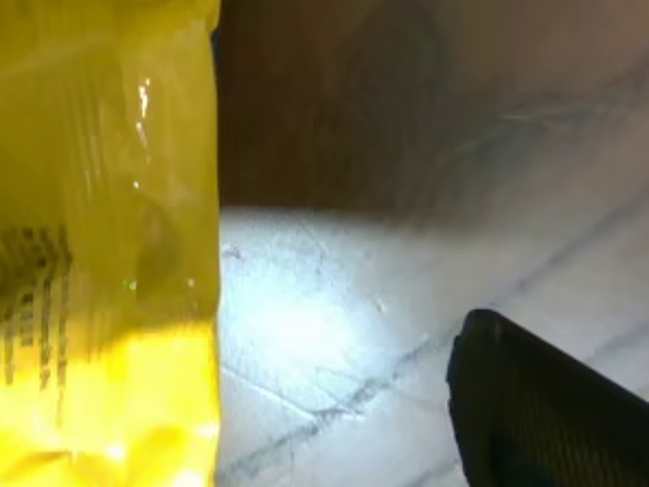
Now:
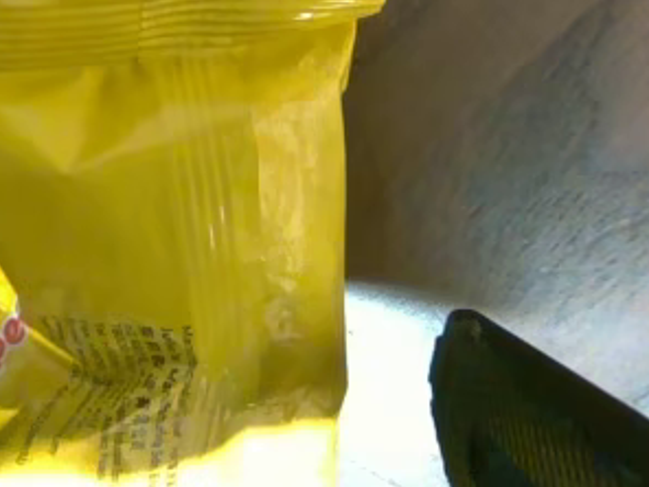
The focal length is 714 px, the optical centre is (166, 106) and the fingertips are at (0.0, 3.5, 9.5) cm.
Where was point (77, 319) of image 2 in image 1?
out of view
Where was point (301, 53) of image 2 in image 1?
out of view
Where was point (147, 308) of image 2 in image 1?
[29, 213]
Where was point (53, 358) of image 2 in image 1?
out of view
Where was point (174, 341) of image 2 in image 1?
[51, 240]
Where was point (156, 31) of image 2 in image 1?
out of view
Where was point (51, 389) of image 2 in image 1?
out of view
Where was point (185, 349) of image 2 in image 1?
[61, 247]
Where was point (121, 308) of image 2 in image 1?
[6, 215]
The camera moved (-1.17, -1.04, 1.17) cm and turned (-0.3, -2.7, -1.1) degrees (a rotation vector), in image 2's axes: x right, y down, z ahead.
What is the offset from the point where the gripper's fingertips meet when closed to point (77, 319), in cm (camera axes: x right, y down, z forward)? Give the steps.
Same point in image 1: out of view, so can't triangulate
Estimated depth: about 9.2 cm
Right of the camera = (x - centre x) * depth / focal length = (77 - 166) * 9.2 / 714 = -1.1 cm
Down from the camera = (y - centre y) * depth / focal length = (319 - 106) * 9.2 / 714 = 2.7 cm
From the fingertips = (right, down, depth) - fingertips = (-1.1, 2.7, 9.2) - (0.0, 3.5, 9.5) = (-1.1, -0.8, -0.3) cm
If I closed now, would that point be between the fingertips? yes
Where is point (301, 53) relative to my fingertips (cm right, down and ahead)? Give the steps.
Same point in image 1: out of view, so can't triangulate
Estimated depth: about 9.0 cm
Right of the camera = (x - centre x) * depth / focal length = (301 - 166) * 9.0 / 714 = 1.7 cm
Down from the camera = (y - centre y) * depth / focal length = (53 - 106) * 9.0 / 714 = -0.7 cm
From the fingertips = (right, down, depth) - fingertips = (1.7, -0.7, 9.0) - (0.0, 3.5, 9.5) = (1.7, -4.2, -0.5) cm
If I closed now, would that point be between the fingertips? no
